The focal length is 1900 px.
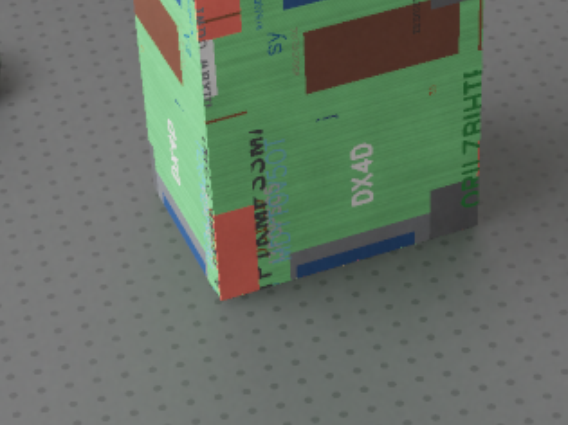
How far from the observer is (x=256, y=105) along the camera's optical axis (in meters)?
0.536

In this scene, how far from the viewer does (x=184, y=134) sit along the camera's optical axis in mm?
559

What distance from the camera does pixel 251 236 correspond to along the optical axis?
563 mm

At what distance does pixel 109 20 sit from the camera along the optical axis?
701 millimetres

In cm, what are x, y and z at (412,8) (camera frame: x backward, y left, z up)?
(-53.7, -3.6, 5.8)

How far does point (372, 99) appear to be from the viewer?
0.551 meters

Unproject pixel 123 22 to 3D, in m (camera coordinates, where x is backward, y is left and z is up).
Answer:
(-0.700, 0.059, 0.070)

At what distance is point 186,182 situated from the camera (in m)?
0.574

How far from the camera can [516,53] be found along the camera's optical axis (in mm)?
673

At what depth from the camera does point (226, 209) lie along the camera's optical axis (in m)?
0.554

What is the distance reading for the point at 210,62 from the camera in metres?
0.521
